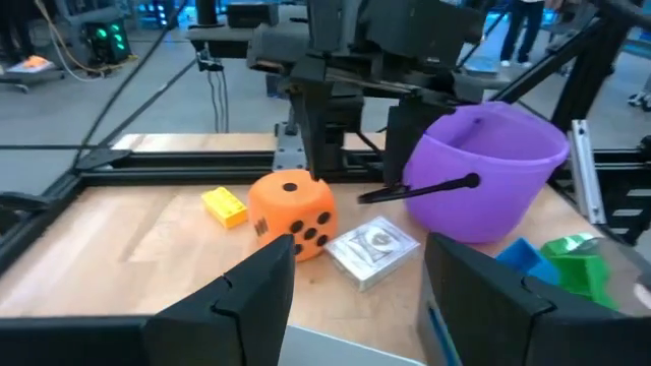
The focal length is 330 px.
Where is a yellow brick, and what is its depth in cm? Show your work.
Position in the image: (225, 206)
Edge pixels: (214, 218), (235, 196)
Apparent size = sqrt((235 - 214)**2 + (218 - 196)**2) = 30 px
True size ~ 3.9 cm
Distance = focal length * true size / apparent size = 330 * 3.9 / 30 = 42.9 cm
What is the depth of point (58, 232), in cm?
40.7
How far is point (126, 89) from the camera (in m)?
3.321
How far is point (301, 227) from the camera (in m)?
0.346
